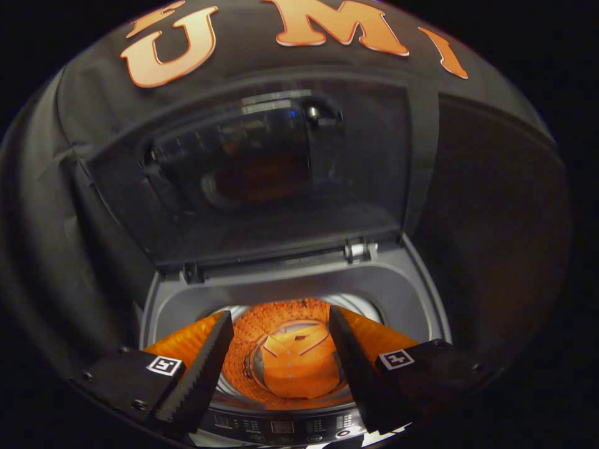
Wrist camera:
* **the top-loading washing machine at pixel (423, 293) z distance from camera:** 193 mm.
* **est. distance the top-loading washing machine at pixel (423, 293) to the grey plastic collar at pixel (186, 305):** 322 mm.
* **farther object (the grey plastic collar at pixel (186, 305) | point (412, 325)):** The grey plastic collar at pixel (186, 305).
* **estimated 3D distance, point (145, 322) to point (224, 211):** 215 mm.
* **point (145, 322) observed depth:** 177 mm.
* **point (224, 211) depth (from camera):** 245 mm.
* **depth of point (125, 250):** 472 mm.
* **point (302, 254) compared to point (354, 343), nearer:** Point (354, 343).
